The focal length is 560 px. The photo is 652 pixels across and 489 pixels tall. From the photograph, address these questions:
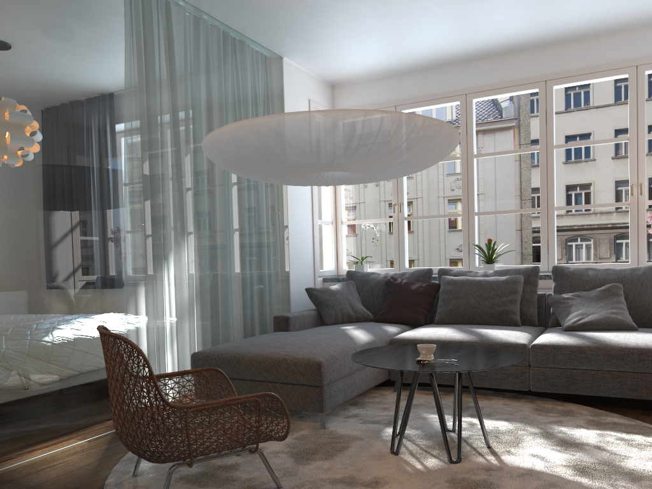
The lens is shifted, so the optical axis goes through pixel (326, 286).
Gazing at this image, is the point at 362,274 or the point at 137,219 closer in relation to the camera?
the point at 137,219

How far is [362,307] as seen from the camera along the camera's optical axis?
485 cm

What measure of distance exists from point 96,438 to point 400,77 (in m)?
4.21

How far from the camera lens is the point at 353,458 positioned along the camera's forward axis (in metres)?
2.70

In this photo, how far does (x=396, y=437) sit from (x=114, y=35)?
9.31 feet

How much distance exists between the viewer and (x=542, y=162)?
491 centimetres

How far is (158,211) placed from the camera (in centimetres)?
365

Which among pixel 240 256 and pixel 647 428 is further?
pixel 240 256

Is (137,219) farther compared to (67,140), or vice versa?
(137,219)

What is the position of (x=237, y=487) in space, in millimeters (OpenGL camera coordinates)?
(-375, -852, -2393)

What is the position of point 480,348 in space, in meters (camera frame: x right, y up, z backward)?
(0.82, -0.33, -3.00)

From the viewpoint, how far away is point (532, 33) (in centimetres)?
462

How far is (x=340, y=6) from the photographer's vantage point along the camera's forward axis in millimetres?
4029

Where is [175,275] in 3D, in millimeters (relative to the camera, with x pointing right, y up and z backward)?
(-1011, 77, -3780)

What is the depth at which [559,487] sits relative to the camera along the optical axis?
2296mm

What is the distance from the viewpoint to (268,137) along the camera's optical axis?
2.67 metres

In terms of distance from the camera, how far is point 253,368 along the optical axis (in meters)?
3.38

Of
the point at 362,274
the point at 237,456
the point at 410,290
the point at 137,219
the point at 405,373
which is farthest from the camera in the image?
the point at 362,274

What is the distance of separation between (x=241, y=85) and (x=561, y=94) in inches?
2310

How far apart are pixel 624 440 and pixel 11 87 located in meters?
3.53

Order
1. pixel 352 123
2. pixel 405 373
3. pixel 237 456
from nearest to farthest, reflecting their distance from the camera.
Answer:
pixel 352 123, pixel 237 456, pixel 405 373

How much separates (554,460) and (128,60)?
3.25m

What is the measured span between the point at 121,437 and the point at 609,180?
58.7 m
